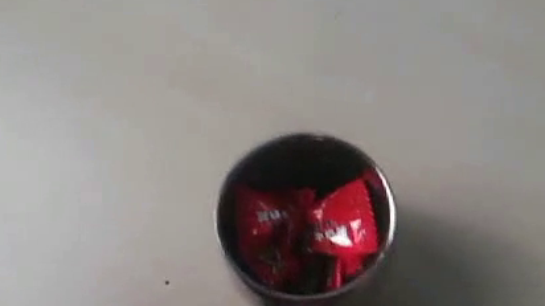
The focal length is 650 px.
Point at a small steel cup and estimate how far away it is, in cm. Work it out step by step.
Position in the image: (298, 160)
Edges: (258, 146), (355, 291)
Apparent size = sqrt((355 - 258)**2 + (291 - 146)**2) = 174 px
Actual size ~ 6.6 cm
Depth = focal length * actual size / apparent size = 650 * 6.6 / 174 = 24.7 cm
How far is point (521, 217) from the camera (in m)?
0.301
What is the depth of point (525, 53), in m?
0.325
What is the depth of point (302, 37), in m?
0.347
